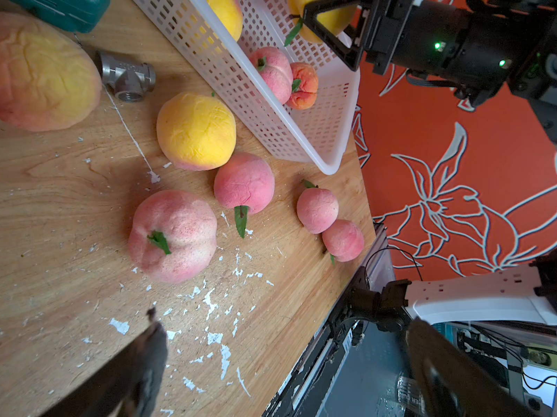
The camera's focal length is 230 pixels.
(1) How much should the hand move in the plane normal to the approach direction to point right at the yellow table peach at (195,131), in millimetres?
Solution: The gripper should go 74 mm to the left and 47 mm up.
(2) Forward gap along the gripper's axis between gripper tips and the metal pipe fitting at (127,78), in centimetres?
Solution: 15.3 cm or so.
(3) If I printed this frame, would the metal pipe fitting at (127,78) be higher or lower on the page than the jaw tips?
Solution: In the frame, the metal pipe fitting at (127,78) appears higher than the jaw tips.
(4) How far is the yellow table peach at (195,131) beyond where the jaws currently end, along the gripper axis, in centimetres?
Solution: 14.7 cm ahead.
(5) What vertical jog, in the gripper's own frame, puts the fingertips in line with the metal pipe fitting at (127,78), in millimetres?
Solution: The TCP, moving up or down in the end effector's frame to center on the metal pipe fitting at (127,78), needs to go 87 mm up.
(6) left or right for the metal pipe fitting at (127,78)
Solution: Left, I think.
